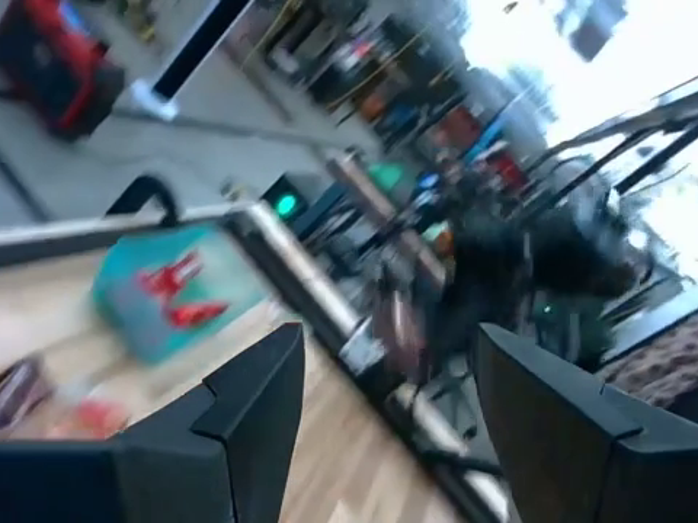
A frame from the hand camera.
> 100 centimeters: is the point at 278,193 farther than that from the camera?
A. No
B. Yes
B. Yes
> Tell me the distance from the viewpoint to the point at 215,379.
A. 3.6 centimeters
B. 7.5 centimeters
B. 7.5 centimeters
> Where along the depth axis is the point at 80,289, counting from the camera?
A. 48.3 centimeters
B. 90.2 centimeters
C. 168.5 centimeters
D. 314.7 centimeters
A. 48.3 centimeters
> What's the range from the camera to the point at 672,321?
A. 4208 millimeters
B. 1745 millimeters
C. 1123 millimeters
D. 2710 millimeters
A. 4208 millimeters
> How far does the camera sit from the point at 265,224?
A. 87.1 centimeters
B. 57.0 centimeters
A. 87.1 centimeters
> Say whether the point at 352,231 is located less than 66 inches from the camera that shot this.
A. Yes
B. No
B. No
